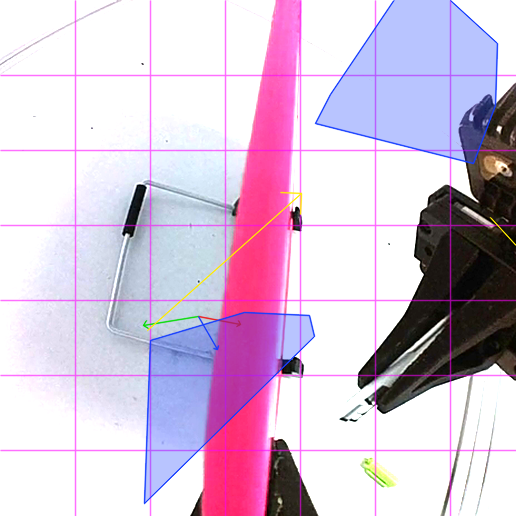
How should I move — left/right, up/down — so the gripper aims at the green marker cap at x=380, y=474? right: 4.5 in, then down: 8.9 in
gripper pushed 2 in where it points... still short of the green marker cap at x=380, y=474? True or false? true
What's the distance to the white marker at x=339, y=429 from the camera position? 5.8 in
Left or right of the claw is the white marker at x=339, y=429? right
